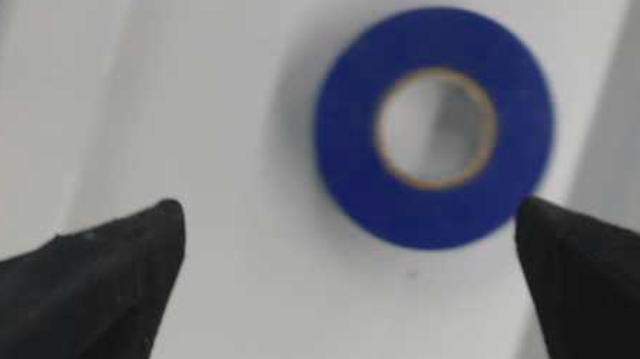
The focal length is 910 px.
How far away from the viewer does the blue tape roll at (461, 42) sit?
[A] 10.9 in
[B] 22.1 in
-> [A]
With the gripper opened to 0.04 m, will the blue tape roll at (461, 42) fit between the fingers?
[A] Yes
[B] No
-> [B]
